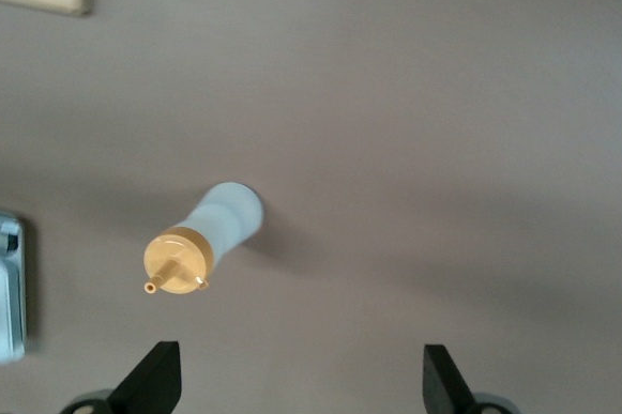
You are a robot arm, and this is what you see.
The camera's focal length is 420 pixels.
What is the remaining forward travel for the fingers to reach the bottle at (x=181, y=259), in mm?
172 millimetres
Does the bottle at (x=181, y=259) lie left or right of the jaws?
left
